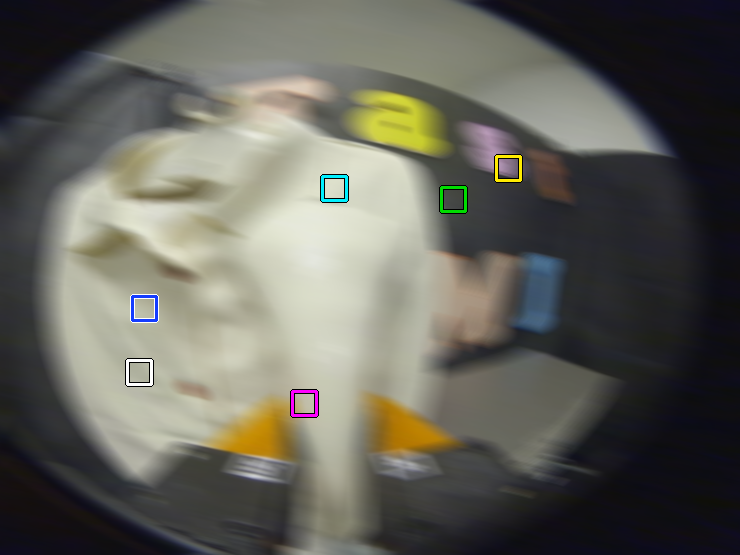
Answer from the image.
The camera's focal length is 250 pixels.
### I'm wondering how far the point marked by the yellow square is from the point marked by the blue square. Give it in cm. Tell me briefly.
Close to 93 centimeters.

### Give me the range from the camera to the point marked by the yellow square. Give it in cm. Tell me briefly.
Maybe 66 centimeters.

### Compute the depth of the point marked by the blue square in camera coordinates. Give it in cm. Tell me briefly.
13 centimeters.

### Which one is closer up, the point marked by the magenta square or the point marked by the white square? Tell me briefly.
the point marked by the magenta square

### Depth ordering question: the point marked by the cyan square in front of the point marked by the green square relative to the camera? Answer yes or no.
Yes

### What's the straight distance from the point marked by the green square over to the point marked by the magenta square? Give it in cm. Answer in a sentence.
My estimate is 63 centimeters.

